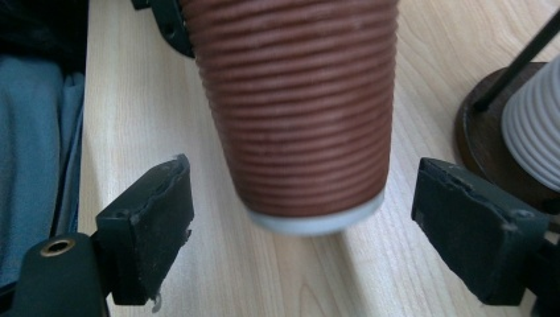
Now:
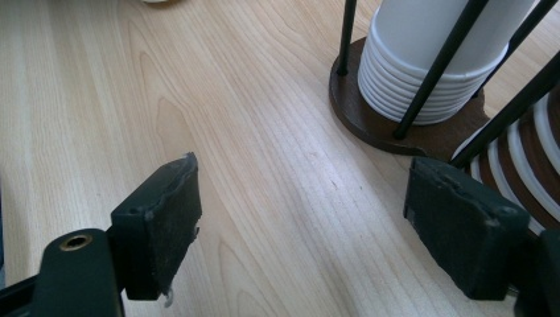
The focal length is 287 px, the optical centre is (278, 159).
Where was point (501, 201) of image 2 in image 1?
on the gripper
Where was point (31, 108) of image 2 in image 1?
[118, 80]
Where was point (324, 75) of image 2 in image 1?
[451, 104]
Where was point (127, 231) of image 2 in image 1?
on the gripper
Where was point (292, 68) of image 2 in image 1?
[412, 86]
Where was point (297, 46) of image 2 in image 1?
[421, 60]
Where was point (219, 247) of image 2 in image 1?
[300, 290]
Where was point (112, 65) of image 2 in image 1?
hidden
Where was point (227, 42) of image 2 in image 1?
hidden
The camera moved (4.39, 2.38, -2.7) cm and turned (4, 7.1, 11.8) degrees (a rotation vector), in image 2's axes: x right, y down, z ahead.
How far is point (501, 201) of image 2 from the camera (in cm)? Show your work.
In image 1: it moves with the camera, so can't triangulate
Depth ≈ 6.7 cm
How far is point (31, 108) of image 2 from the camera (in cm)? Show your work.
In image 1: (118, 80)
Lens distortion: small
With the camera's turn undone = (118, 80) rotated by (-4, -7.1, -11.8) degrees = (58, 136)
Shift in y = 136 - 108 = 28 px
Pixels from centre = 136 - 159 = -23 px
Depth = (focal length · move down - pixels from centre · move ahead) / shift = (287 · 2.38 - (-23) · (-2.7)) / 28 = (683.06 - 62.1) / 28 = 620.96 / 28 = 22.2 cm
